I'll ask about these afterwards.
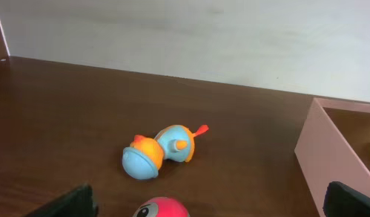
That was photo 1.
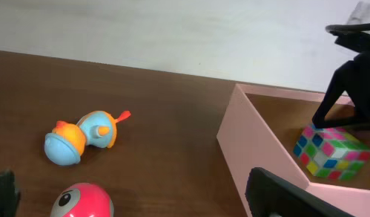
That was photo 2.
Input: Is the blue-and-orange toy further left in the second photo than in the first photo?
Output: yes
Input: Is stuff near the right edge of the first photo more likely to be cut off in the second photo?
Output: no
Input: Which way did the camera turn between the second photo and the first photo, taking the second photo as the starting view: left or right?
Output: left
